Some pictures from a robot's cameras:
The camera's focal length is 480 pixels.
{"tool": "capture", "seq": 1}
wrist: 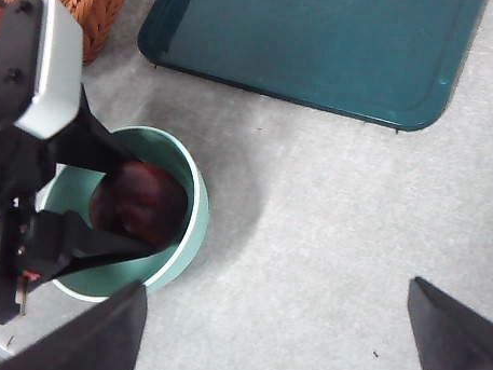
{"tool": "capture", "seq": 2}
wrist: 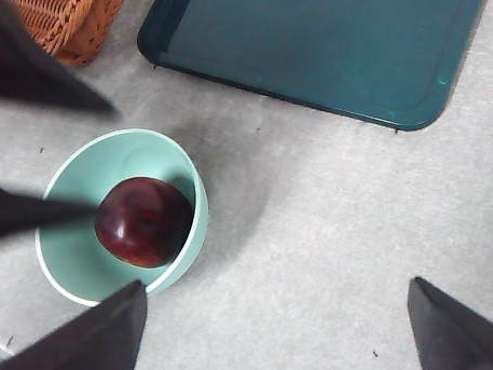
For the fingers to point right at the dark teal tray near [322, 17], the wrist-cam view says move up.
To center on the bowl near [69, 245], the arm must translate left.
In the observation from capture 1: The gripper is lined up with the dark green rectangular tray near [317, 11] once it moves 3.3 centimeters to the right and 5.5 centimeters up.
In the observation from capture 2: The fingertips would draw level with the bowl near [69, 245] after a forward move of 18.2 centimeters.
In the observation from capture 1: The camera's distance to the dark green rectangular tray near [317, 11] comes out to 39.3 centimeters.
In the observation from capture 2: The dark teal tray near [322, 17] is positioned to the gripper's right.
